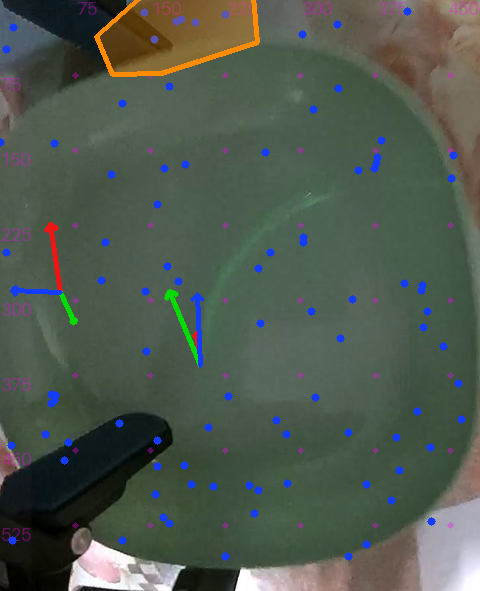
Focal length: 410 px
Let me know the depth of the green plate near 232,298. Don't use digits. one hundred thirty-two millimetres
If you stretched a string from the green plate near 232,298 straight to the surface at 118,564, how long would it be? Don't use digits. one hundred forty-eight millimetres
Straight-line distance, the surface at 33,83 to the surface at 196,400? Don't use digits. one hundred forty-two millimetres
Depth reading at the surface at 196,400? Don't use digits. one hundred thirty-seven millimetres
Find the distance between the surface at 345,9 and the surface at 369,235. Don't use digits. eighty-six millimetres
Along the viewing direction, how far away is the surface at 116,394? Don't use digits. one hundred forty-one millimetres
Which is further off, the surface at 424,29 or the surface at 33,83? the surface at 33,83
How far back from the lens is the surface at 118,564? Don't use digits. one hundred sixty-three millimetres
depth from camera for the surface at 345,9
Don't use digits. one hundred nineteen millimetres
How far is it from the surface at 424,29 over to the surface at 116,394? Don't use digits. one hundred seventy-four millimetres
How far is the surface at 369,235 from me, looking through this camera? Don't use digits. one hundred twenty-one millimetres
